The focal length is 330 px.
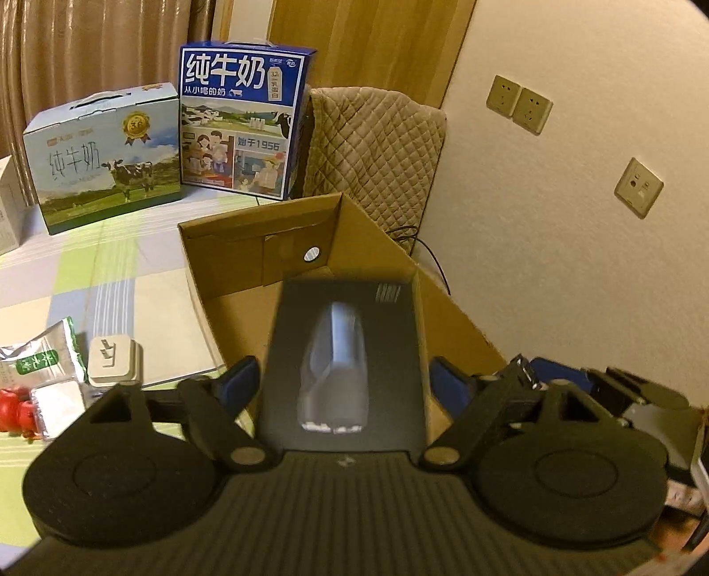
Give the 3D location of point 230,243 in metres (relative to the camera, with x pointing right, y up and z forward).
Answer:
(-0.135, 0.047, 0.363)

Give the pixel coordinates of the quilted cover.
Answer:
(376,151)

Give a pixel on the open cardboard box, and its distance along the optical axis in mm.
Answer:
[248,266], 408 mm

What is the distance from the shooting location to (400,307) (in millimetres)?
155

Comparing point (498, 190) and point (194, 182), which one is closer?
point (194, 182)

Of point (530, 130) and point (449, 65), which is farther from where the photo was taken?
point (449, 65)

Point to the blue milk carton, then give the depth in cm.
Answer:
(241,120), 48.9 cm

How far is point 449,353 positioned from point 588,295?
486 mm

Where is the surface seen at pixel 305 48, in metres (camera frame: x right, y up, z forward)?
(-0.070, 0.386, 0.444)

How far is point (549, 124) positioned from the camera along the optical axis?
563mm

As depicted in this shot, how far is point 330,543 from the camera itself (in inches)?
1.55

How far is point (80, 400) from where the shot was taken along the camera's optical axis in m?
0.245

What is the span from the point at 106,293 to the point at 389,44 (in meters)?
0.736

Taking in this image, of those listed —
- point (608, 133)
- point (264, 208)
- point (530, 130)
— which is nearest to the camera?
point (264, 208)

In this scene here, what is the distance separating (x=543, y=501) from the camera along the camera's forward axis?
42mm

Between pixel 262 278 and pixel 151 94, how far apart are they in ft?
1.187

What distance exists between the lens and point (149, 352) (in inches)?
13.26

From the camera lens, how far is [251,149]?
20.79 inches

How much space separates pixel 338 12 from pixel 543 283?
2.440 feet

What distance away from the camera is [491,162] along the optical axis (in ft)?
2.380
